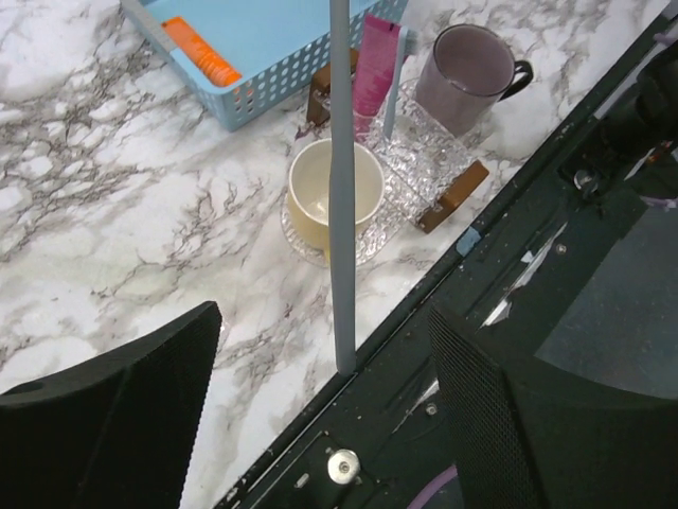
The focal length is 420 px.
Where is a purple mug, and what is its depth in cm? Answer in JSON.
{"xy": [471, 68], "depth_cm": 47.4}
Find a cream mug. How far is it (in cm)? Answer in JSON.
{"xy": [309, 172], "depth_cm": 37.9}
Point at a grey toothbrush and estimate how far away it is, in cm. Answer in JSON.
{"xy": [342, 174], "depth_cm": 13.6}
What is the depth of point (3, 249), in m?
0.390
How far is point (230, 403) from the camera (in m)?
0.385
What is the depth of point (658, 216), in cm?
51.3
